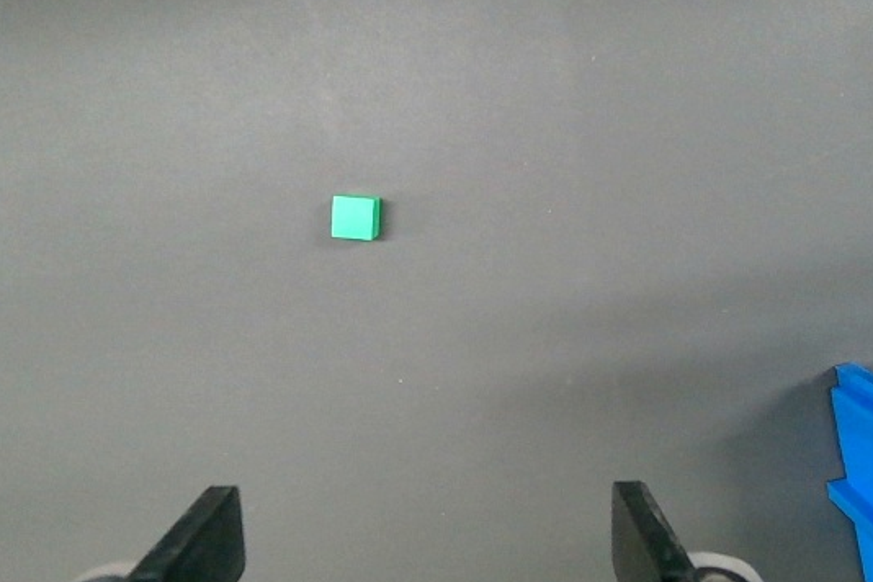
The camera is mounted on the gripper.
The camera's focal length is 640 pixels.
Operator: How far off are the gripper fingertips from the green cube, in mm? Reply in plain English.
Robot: Roughly 412 millimeters.
